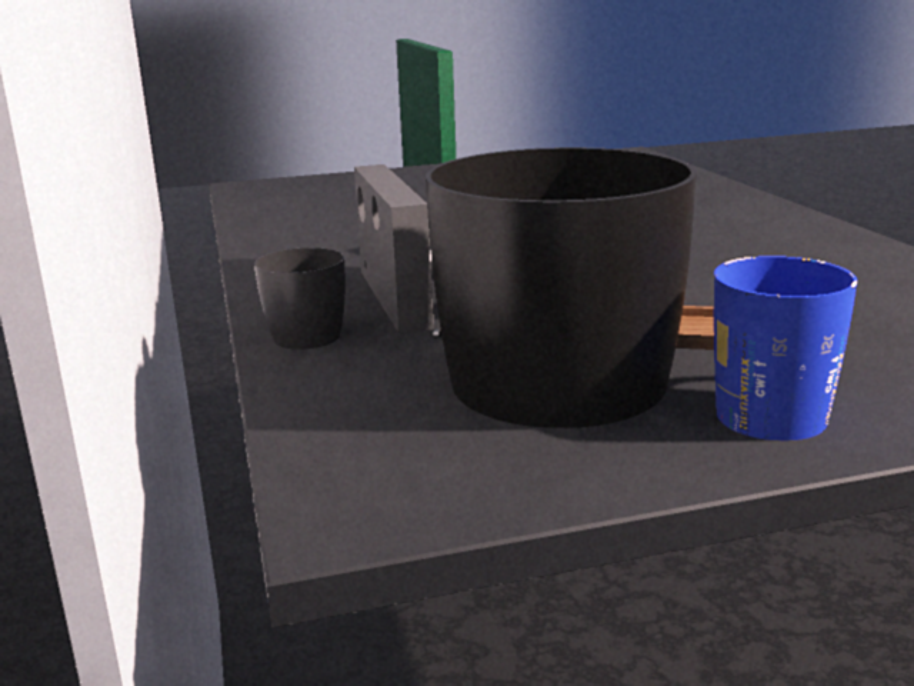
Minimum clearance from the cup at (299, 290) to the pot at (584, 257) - 10.9 centimeters
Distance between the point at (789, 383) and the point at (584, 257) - 15.6 centimeters
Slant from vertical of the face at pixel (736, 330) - 3 degrees
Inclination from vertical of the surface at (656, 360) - 8 degrees
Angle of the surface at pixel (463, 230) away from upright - 1 degree
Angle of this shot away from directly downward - 69 degrees
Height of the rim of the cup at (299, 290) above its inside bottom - 6.9 centimeters
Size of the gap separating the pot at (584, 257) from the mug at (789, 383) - 2.2 centimeters
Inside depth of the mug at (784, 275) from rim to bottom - 10.0 centimeters
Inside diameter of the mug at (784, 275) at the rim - 8.6 centimeters
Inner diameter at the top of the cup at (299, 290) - 7.5 centimeters
